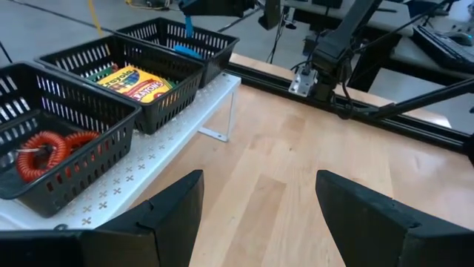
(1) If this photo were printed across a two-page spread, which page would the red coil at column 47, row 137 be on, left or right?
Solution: left
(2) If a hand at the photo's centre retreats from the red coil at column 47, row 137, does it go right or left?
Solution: right
